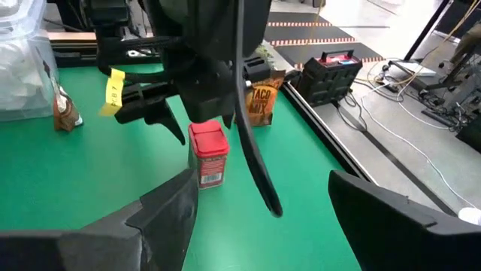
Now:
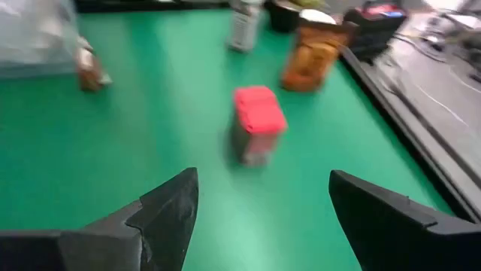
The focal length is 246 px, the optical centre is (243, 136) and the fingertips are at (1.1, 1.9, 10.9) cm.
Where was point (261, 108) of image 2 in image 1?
[210, 137]
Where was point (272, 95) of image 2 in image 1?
[220, 127]
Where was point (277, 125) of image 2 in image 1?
[224, 150]
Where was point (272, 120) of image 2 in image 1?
[219, 146]
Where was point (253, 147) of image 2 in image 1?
[205, 170]
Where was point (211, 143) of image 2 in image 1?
[171, 171]
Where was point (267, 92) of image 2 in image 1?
[216, 125]
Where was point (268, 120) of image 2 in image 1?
[216, 147]
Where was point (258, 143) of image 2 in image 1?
[209, 166]
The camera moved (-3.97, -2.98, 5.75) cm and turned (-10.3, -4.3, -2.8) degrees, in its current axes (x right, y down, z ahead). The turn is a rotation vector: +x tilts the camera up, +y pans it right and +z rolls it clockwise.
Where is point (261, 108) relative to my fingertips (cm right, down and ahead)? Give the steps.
In image 1: (210, 137)
Lens distortion: small
With the camera's turn undone = (210, 137) rotated by (10.3, 4.3, 2.8) degrees = (229, 91)
Disparity in x = 229 − 261 = -32 px
Pixels from centre = 229 − 243 = -14 px
Depth = (focal length × move right − pixels from centre × move ahead) ÷ disparity = (246 × (-3.97) − (-14) × 5.75) ÷ (-32) = (-976.62 − (-80.5)) ÷ (-32) = -896.12 ÷ (-32) = 28.0 cm
Right of the camera = (x − centre x) × depth ÷ focal length = (261 − 243) × 28.0 ÷ 246 = 2.0 cm
Down from the camera = (y − centre y) × depth ÷ focal length = (108 − 136) × 28.0 ÷ 246 = -3.2 cm
Offset = (right, down, depth) − fingertips = (2.0, -3.2, 28.0) − (1.1, 1.9, 10.9) = (0.9, -5.1, 17.1) cm
Between the fingers? no
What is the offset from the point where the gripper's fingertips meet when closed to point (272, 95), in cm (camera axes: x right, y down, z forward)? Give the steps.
In image 1: (220, 127)
Lens distortion: small
With the camera's turn undone = (220, 127) rotated by (10.3, 4.3, 2.8) degrees = (240, 81)
Disparity in x = 240 − 272 = -32 px
Pixels from centre = 240 − 243 = -3 px
Depth = (focal length × move right − pixels from centre × move ahead) ÷ disparity = (246 × (-3.97) − (-3) × 5.75) ÷ (-32) = (-976.62 − (-17.25)) ÷ (-32) = -959.37 ÷ (-32) = 30.0 cm
Right of the camera = (x − centre x) × depth ÷ focal length = (272 − 243) × 30.0 ÷ 246 = 3.5 cm
Down from the camera = (y − centre y) × depth ÷ focal length = (95 − 136) × 30.0 ÷ 246 = -5.0 cm
Offset = (right, down, depth) − fingertips = (3.5, -5.0, 30.0) − (1.1, 1.9, 10.9) = (2.4, -6.9, 19.1) cm
Between the fingers? no
